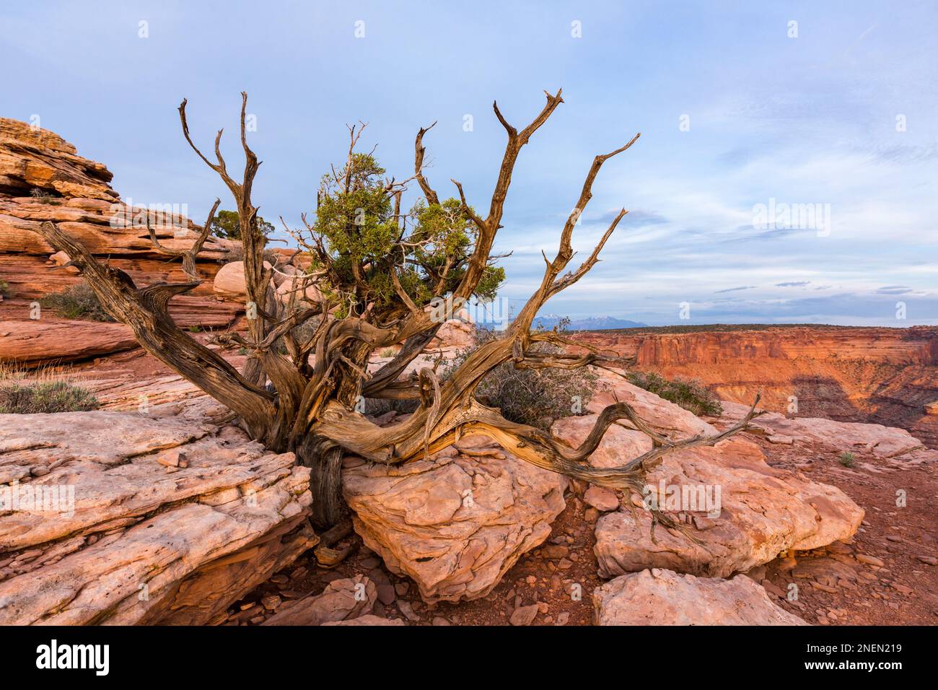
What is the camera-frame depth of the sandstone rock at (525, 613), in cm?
480.9
